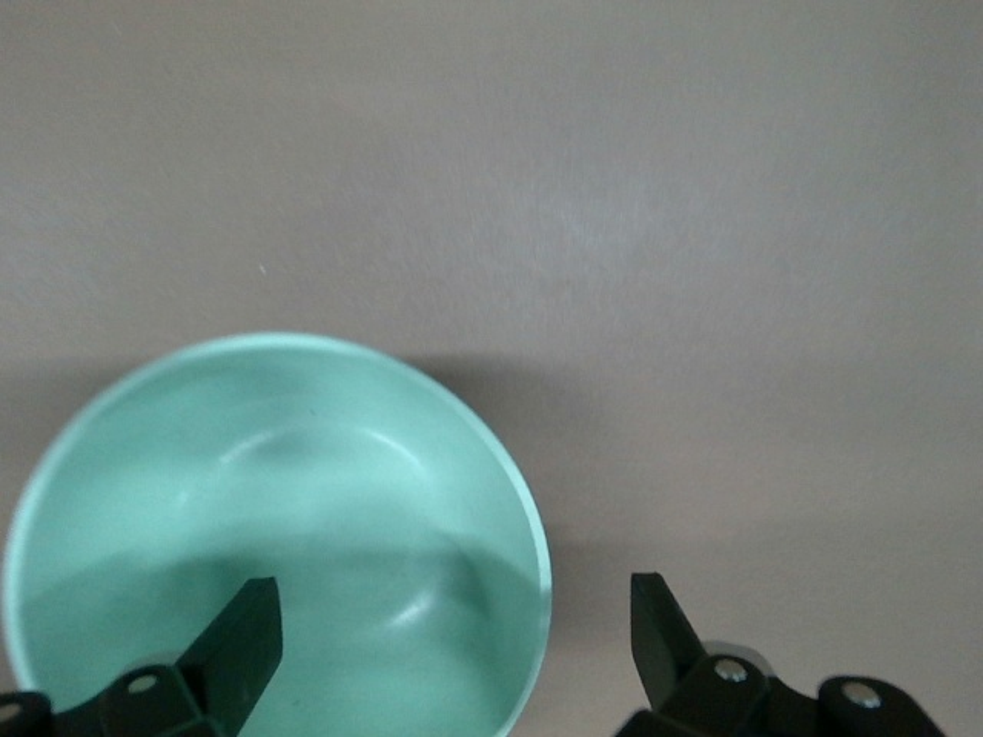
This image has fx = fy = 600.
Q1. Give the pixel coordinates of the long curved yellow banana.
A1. Long curved yellow banana not visible

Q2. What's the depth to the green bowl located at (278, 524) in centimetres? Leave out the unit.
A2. 19.2

